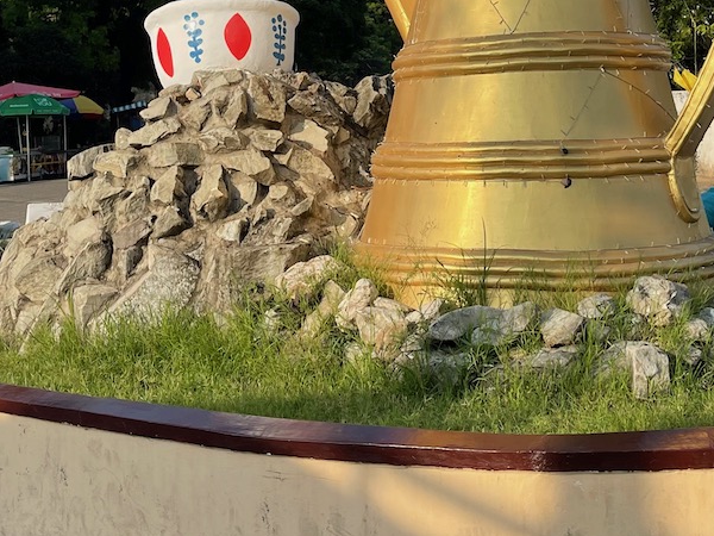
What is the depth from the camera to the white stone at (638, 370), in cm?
393.6
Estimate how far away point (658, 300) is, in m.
4.344
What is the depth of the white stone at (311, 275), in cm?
490.6
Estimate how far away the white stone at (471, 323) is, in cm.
421.5
